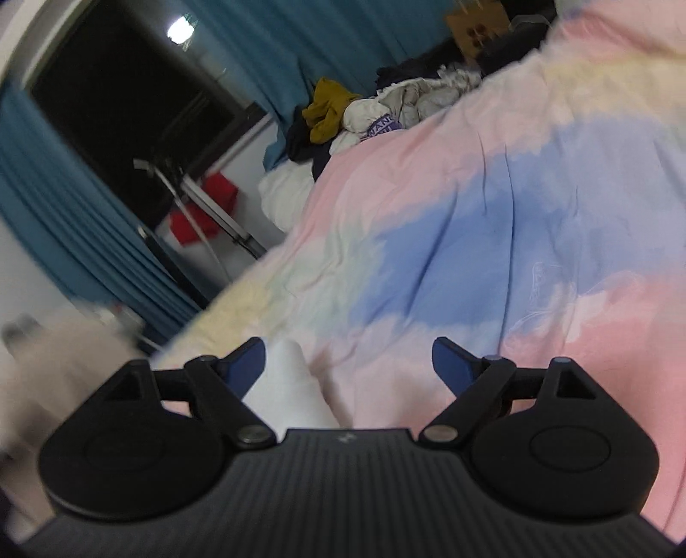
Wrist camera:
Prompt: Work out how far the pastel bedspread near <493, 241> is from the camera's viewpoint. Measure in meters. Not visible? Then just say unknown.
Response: 0.308

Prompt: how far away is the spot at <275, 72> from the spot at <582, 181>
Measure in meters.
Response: 1.342

